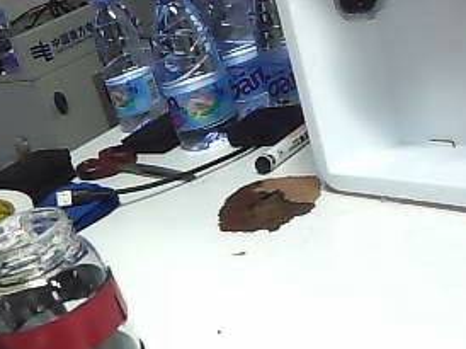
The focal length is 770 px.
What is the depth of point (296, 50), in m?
0.522
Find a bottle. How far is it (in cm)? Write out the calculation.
Location: (191, 74)
Opposite edges: (156, 72), (215, 51)
Apparent span = sqrt((215 - 156)^2 + (72 - 51)^2) = 63 px
Actual span ≈ 6.1 cm
Distance from the camera = focal length * actual span / apparent span = 770 * 6.1 / 63 = 74.6 cm
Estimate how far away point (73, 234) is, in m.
0.323
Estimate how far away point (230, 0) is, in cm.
76.7
